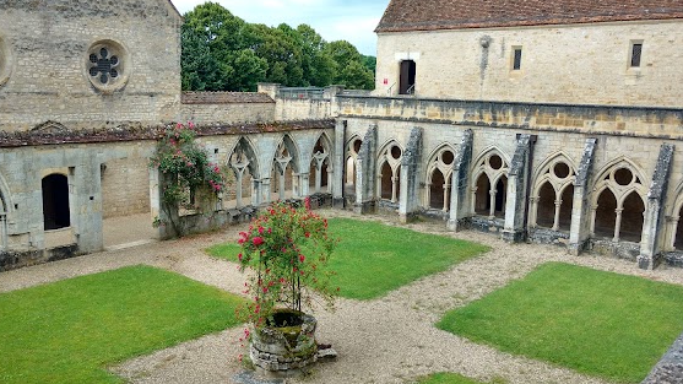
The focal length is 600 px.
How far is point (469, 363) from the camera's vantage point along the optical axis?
402 inches

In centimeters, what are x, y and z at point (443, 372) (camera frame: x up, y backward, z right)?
(-293, -987, 165)

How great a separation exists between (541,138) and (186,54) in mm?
25597

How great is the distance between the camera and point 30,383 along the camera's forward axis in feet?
29.1

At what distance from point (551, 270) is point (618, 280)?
5.15 ft

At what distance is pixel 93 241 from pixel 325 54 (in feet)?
138

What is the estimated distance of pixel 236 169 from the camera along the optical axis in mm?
19627

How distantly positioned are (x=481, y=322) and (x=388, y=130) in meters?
11.3

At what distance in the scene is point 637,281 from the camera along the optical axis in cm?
1504

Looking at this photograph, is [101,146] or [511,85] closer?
[101,146]

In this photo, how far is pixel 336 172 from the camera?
2356 cm

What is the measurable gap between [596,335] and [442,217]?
959 cm

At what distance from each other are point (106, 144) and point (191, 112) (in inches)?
359

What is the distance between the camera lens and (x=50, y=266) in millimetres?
14894

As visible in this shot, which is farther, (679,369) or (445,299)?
(445,299)

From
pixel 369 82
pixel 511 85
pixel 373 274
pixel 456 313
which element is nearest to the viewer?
pixel 456 313

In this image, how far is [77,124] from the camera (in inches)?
787

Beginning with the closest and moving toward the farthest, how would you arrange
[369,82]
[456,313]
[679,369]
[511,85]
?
1. [679,369]
2. [456,313]
3. [511,85]
4. [369,82]

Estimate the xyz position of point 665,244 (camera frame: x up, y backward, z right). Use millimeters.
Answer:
(-1439, -16759, 8820)

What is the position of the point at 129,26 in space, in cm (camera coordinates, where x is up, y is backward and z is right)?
(575, -2083, -737)

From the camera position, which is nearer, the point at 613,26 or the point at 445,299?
the point at 445,299

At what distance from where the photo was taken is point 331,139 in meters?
23.5

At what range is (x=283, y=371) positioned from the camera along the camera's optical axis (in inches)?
376
